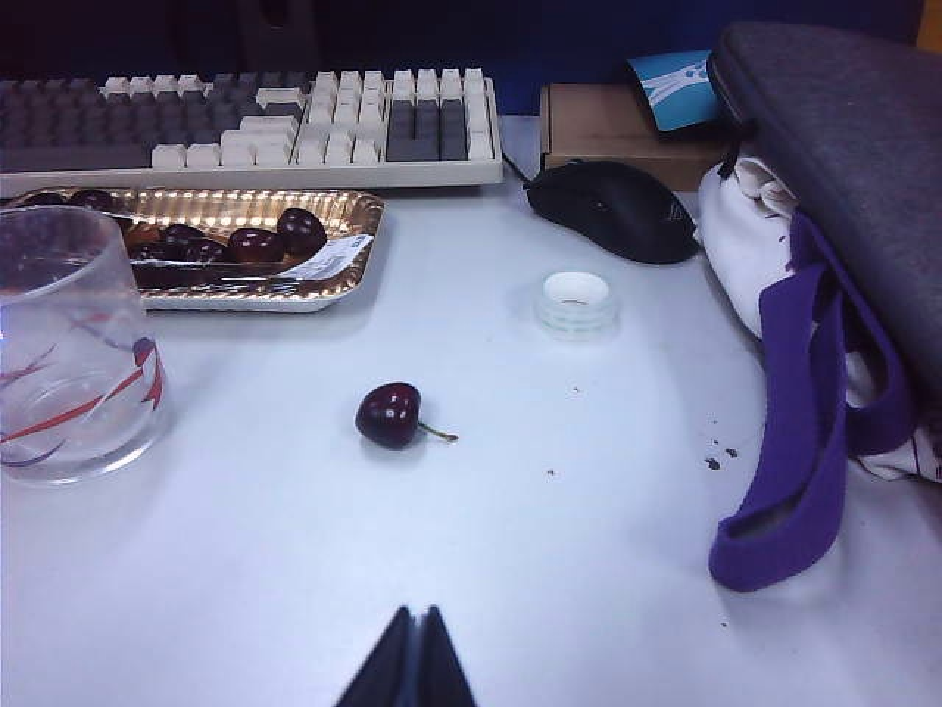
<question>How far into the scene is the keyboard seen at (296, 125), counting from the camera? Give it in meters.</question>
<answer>0.500 meters.</answer>
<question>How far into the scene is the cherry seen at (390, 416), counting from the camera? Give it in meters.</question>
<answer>0.281 meters.</answer>
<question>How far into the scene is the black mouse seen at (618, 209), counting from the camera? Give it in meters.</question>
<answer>0.423 meters.</answer>
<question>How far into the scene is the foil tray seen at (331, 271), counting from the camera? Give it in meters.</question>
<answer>0.370 meters.</answer>
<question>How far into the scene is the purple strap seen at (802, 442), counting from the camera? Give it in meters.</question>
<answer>0.255 meters.</answer>
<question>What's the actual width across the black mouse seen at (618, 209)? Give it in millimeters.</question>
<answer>56 millimeters.</answer>
